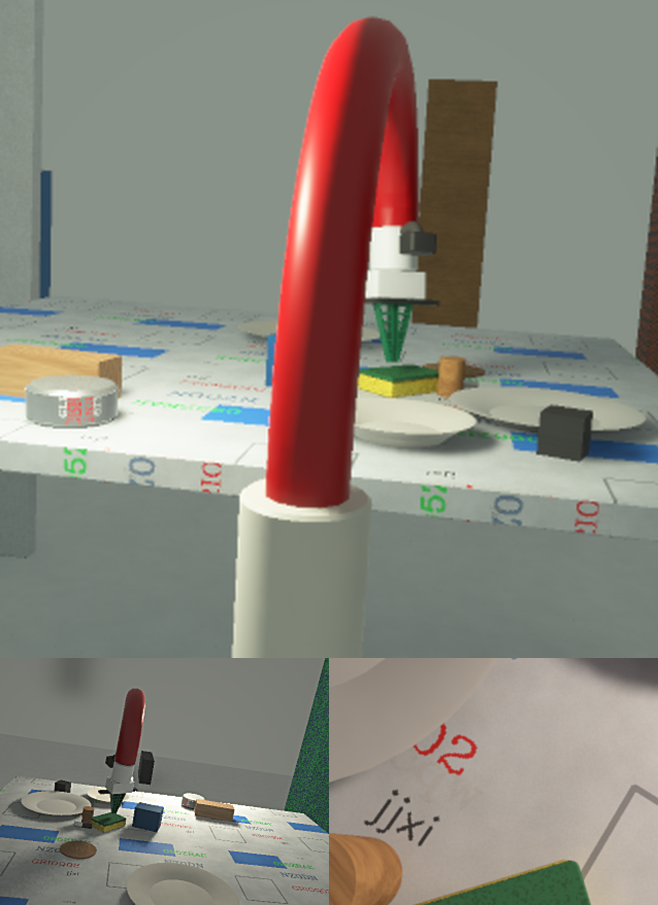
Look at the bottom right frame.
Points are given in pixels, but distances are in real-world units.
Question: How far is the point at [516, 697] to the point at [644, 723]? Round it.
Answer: Close to 6 cm.

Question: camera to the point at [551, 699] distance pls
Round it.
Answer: Looks like 17 cm.

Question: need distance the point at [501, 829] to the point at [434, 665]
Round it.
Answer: Around 7 cm.

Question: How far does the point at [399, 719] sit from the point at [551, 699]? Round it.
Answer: approx 7 cm

